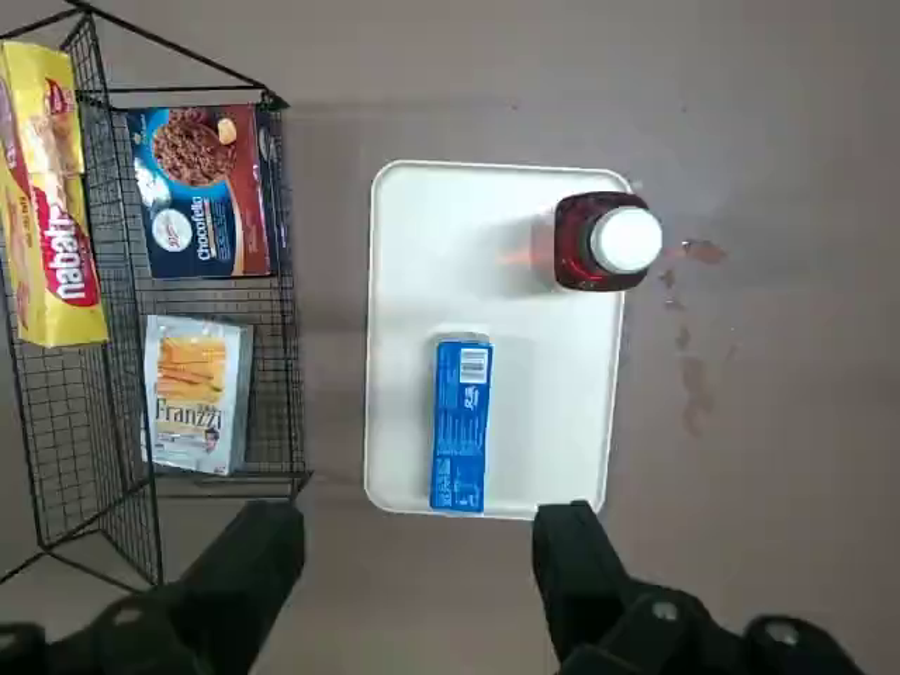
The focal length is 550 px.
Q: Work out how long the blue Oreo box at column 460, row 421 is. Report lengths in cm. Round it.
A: 18 cm
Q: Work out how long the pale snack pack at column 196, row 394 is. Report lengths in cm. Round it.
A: 16 cm
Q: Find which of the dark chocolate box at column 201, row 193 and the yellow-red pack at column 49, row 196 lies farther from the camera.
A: the dark chocolate box
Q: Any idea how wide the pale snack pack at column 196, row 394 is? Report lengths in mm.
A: 100 mm
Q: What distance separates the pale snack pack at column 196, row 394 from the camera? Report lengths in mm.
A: 550 mm
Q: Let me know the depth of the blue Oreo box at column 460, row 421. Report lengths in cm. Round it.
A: 53 cm
